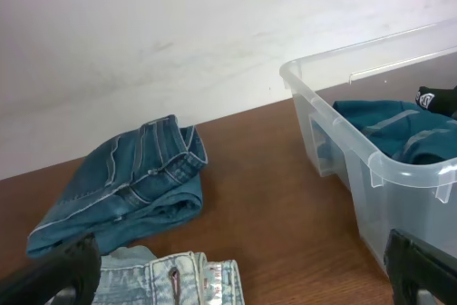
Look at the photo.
Input: How far apart are the fingertips and the dark jeans at x=126, y=191, in cm?
Output: 30.1
